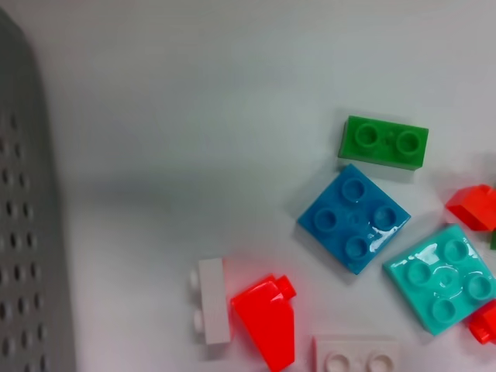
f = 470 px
From the image, the width of the blue block located at [353, 218] is estimated at 3.1cm.
Tip to tip, the green block located at [374, 141] measures about 3.1cm.
Measured across, the green block located at [374, 141] comes to 1.6cm.
The blue block located at [353, 218] lies at roughly 18.0cm from the camera.
